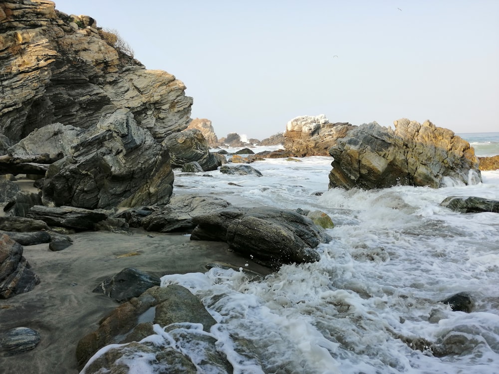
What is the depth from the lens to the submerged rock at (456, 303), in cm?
362.5
